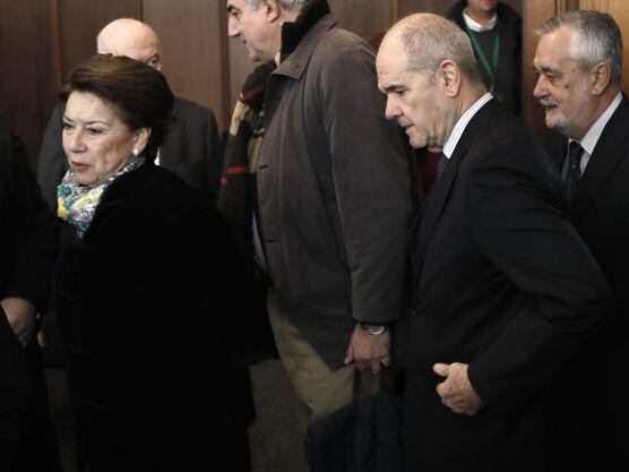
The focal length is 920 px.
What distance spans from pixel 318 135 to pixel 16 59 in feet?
9.12

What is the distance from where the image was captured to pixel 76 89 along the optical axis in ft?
7.30

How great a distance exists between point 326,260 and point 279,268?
0.14 m

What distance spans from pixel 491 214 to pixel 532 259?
120 mm

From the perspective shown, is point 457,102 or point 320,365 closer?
point 457,102

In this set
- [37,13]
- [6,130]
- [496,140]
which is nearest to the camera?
[496,140]

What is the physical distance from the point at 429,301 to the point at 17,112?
342 cm

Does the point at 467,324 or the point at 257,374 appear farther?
the point at 257,374

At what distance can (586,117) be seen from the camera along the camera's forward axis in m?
2.46

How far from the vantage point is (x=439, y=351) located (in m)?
2.01

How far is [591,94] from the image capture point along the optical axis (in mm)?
2449

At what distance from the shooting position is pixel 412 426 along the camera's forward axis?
2093 mm

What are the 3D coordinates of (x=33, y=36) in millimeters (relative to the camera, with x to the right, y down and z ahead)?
(-1450, -1028, 4717)

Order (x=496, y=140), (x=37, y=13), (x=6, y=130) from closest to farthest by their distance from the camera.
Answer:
(x=496, y=140)
(x=6, y=130)
(x=37, y=13)

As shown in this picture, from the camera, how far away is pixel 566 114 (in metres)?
2.48

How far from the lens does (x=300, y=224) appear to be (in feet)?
8.32

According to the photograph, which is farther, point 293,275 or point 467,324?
point 293,275

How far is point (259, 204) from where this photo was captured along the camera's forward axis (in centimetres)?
264

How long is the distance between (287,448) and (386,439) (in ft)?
5.61

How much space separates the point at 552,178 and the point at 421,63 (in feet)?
1.29

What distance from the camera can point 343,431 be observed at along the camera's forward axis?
6.99ft

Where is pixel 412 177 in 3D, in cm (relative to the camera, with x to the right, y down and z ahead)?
(28, -17, 261)

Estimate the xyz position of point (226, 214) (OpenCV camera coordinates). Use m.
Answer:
(-0.26, -0.06, 2.77)
